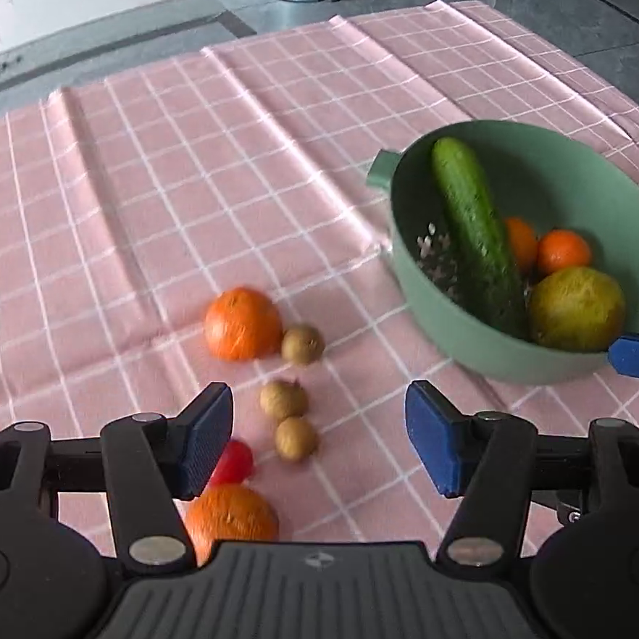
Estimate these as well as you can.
From the camera, how far is the large orange at (240, 325)? Use cm.
Answer: 30 cm
How much is the width of the large orange at (240, 325)? Use cm.
Answer: 4 cm
What depth would a depth sensor at the camera report for the cucumber at (490, 276)? Use cm.
Answer: 32 cm
what is distance between the green colander at (550, 181) and the large orange at (240, 325)
Use cm.
Answer: 25 cm
Report the depth value at the green colander at (550, 181). Use cm.
Answer: 38 cm
